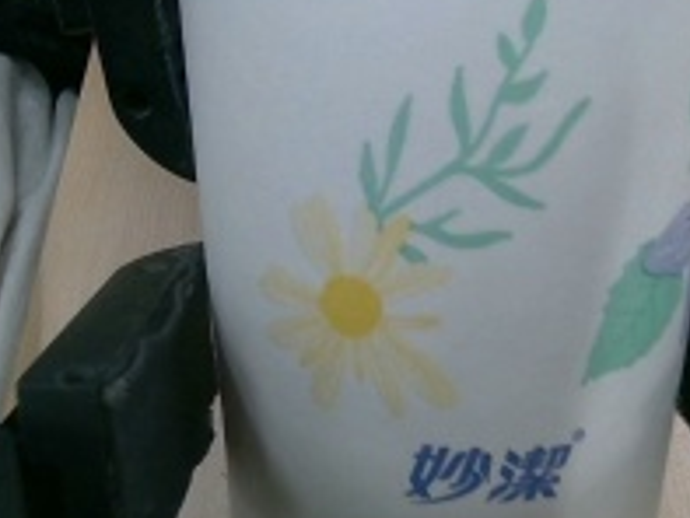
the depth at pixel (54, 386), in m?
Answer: 0.062 m
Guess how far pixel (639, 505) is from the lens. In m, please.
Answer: 0.085 m
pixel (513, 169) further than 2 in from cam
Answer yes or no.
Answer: yes
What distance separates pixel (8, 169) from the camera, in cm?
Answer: 24.3 cm
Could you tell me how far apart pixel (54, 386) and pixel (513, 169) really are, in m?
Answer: 0.043 m
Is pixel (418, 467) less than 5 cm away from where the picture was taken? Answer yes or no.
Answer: no
